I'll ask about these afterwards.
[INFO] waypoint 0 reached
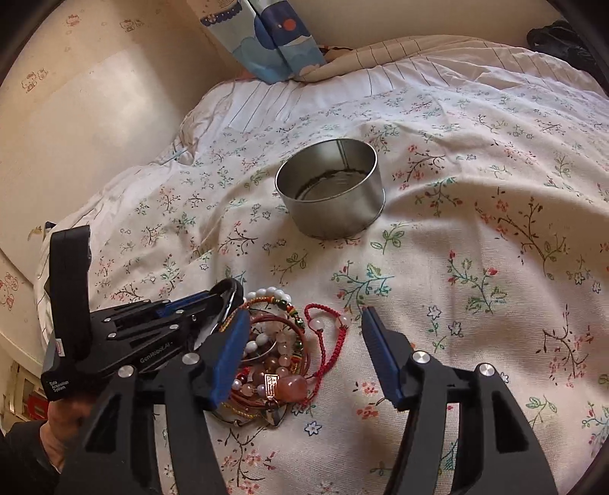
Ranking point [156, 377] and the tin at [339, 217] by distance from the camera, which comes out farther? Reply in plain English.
The farther one is the tin at [339, 217].

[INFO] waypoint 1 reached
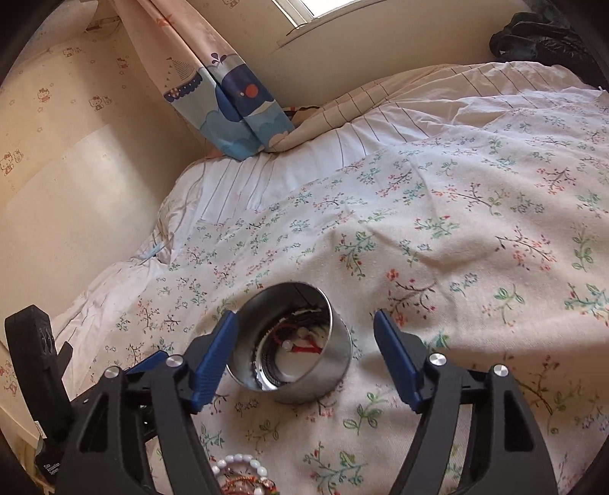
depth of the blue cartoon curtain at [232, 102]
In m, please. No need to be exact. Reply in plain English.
0.72 m or so.

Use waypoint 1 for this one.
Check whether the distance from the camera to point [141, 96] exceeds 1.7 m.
No

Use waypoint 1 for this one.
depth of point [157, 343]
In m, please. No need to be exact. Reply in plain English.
0.30 m from the camera.

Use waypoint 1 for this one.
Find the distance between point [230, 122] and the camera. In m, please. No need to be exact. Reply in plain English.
That's 0.74 m.

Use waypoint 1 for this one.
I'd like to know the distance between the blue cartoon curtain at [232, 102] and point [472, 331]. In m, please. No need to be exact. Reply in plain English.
Best guess: 0.95 m.

